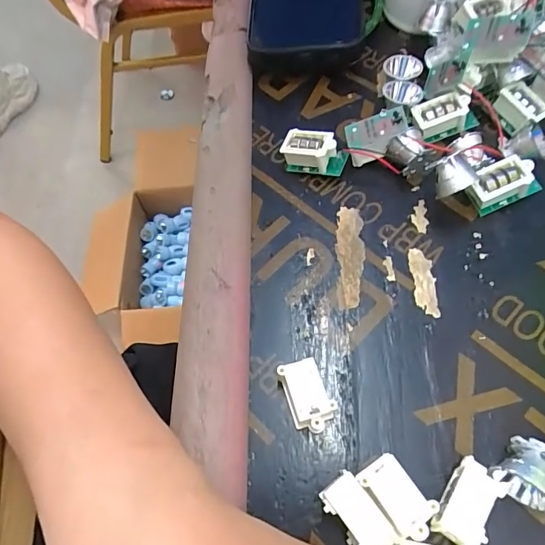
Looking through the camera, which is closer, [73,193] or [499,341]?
[499,341]

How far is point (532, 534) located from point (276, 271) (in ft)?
0.490

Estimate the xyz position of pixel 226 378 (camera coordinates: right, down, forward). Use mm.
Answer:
(-20, 46, 189)

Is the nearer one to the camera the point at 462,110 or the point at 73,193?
the point at 462,110

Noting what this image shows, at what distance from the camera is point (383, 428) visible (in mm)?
182

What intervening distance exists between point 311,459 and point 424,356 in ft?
0.223

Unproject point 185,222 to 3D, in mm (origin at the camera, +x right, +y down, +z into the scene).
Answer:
(-200, -115, 988)

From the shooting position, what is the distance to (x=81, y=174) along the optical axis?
51.37 inches

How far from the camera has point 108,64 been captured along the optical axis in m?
0.942

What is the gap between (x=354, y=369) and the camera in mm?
196

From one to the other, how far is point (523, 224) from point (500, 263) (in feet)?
0.089

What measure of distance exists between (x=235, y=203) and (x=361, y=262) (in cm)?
7.5

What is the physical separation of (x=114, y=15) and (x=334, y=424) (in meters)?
0.988

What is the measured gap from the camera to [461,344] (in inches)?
7.72

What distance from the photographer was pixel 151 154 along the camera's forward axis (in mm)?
1211

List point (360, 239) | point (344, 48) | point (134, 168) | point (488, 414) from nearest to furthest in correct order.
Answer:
point (488, 414) → point (360, 239) → point (344, 48) → point (134, 168)

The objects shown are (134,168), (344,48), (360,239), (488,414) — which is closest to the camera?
(488,414)

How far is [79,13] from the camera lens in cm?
85.0

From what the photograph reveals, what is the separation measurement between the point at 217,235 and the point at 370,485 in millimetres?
131

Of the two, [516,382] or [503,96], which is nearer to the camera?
[516,382]

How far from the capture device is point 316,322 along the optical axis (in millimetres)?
207

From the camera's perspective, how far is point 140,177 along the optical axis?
1251 mm

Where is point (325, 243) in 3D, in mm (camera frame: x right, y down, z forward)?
(28, -15, 227)
